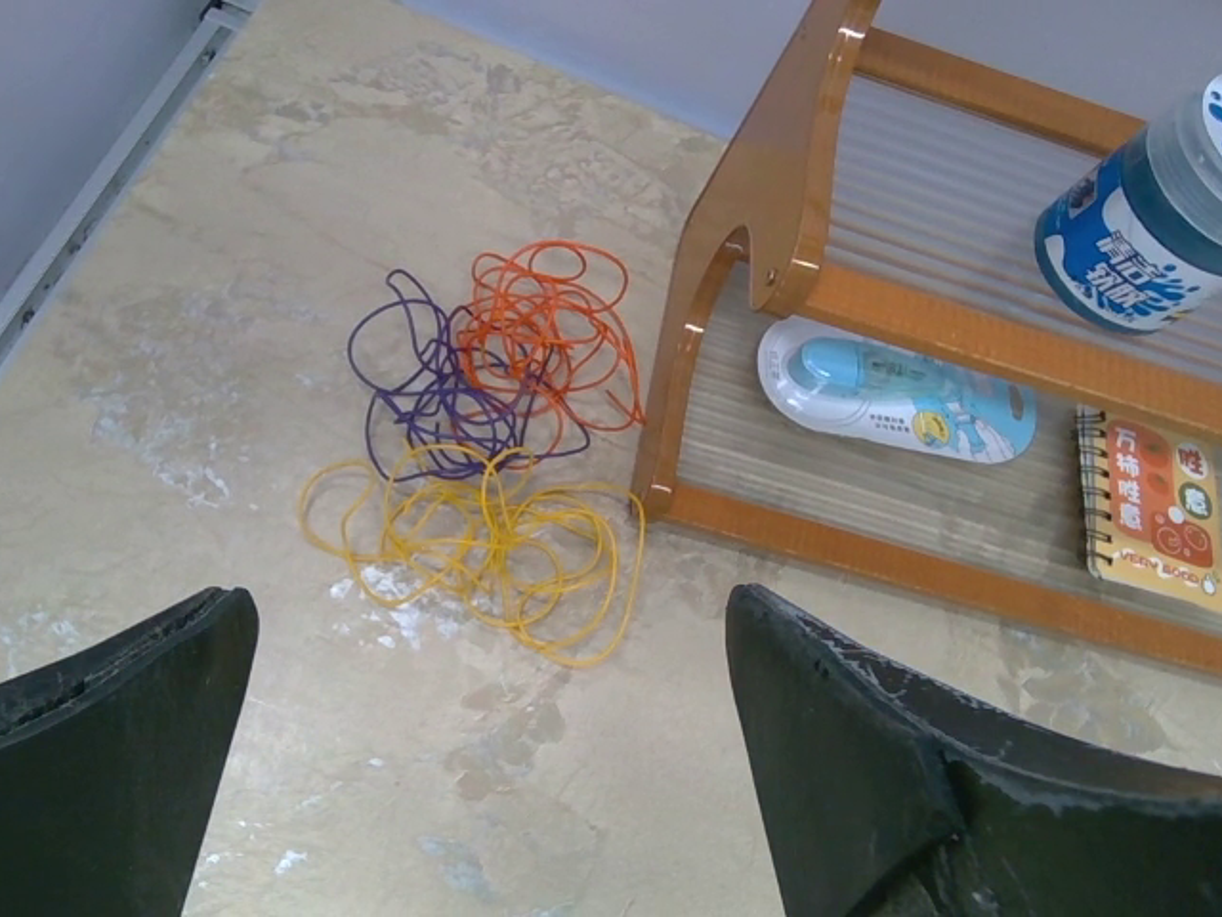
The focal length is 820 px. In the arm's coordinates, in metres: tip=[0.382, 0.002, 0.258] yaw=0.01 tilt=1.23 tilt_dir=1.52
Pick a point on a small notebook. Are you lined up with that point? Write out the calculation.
Small notebook: pixel (1156, 553)
Where the gripper would land, going straight down: (415, 725)
Gap right in the image ≈ 0.385 m
Gap up in the image ≈ 0.088 m
Image right, in the arm's axes = (cos(yaw), sin(yaw)) = (cos(0.01), sin(0.01)) = (1.000, 0.010)
Image up, in the arm's axes = (-sin(yaw), cos(yaw)) = (-0.010, 1.000)
Move = gap right · image right + gap up · image up = 0.385 · (1.000, 0.010) + 0.088 · (-0.010, 1.000) = (0.384, 0.092) m
Target = tip + move = (0.382, 0.002) + (0.384, 0.092) = (0.766, 0.094) m
Distance to move = √(0.384² + 0.092²) = 0.395 m
Lined up (within 0.02 m)? 0.395 ≥ 0.02, so no
